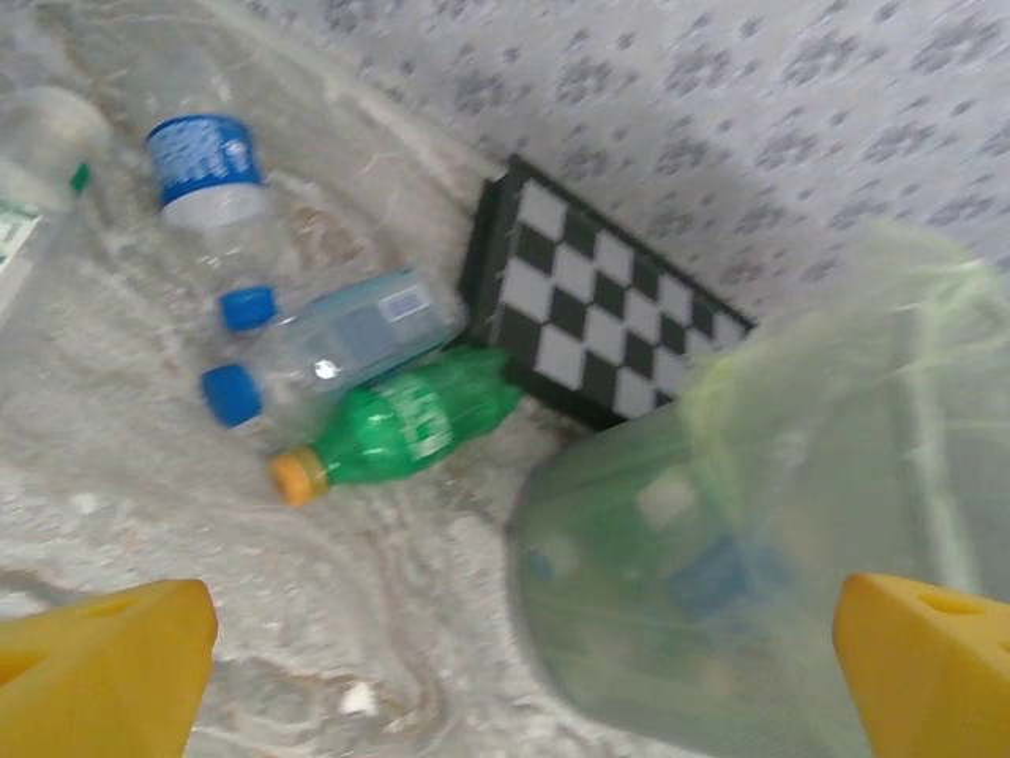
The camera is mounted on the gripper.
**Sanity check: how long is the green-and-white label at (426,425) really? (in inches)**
2 in

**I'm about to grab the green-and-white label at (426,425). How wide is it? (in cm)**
3 cm

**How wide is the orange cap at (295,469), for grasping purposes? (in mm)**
26 mm

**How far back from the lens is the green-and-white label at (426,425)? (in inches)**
14 in

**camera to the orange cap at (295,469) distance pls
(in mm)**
328 mm

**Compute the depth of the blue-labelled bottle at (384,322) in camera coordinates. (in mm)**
365 mm

